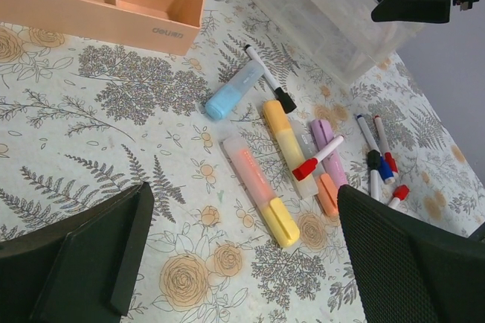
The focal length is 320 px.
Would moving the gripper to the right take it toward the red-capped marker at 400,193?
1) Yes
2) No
1)
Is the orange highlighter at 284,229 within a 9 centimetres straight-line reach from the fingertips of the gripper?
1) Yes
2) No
2)
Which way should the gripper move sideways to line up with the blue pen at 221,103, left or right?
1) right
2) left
2)
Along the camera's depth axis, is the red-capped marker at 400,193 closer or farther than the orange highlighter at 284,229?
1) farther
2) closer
1)
